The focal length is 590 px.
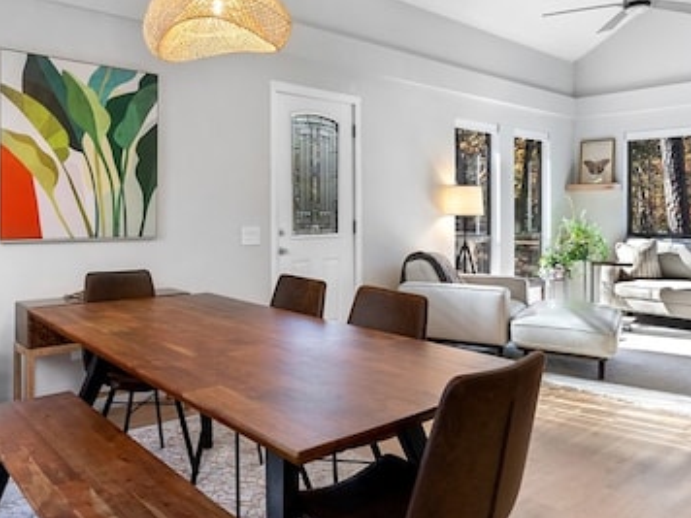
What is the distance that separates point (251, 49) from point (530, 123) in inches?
206

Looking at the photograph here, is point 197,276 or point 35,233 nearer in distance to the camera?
point 35,233

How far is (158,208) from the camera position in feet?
11.9

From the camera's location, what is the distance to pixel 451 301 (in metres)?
4.50

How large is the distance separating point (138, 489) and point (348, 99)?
3.85m

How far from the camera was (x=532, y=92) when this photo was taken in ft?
22.5

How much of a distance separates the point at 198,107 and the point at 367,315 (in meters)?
2.10

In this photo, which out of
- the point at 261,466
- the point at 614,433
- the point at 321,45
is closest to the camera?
the point at 261,466

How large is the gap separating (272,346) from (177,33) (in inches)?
54.7

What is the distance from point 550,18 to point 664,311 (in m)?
3.21

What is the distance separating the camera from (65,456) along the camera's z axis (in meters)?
1.68

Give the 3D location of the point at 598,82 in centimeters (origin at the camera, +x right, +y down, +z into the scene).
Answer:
(314, -223, 753)

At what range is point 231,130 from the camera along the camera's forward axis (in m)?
3.98

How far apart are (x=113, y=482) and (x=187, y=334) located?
61cm

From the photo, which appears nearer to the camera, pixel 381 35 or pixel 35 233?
pixel 35 233

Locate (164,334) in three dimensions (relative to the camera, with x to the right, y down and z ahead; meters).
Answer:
(-0.65, 0.26, 2.05)

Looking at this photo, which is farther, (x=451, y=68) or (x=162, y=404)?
(x=451, y=68)

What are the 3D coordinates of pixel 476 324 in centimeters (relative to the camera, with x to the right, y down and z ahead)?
(93, 47, 443)

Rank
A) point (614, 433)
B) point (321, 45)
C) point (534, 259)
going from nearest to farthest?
point (614, 433), point (321, 45), point (534, 259)

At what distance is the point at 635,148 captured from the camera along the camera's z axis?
24.4 feet

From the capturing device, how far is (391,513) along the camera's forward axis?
155 cm

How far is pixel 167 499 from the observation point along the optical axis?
146 cm

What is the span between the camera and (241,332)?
2119mm
